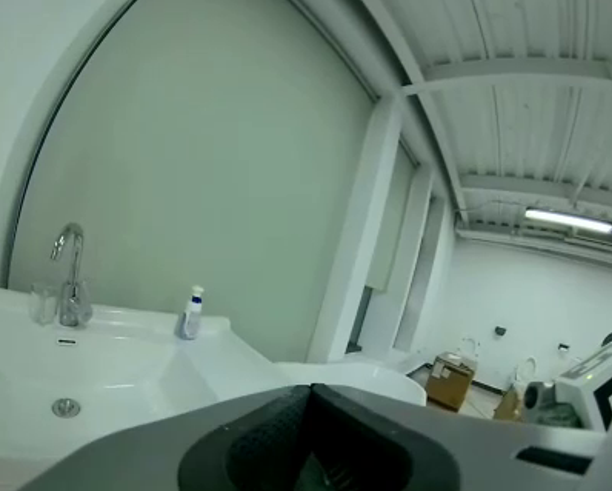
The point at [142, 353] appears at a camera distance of 1.5 ft.
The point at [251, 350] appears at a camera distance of 2.1 ft.
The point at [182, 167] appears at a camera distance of 2.5 ft.
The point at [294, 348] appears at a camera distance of 4.1 ft.
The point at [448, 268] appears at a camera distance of 10.9 ft.
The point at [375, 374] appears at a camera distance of 4.4 ft.
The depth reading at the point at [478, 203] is 9.4 ft.
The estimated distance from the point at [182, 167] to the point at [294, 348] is 3.5 ft.
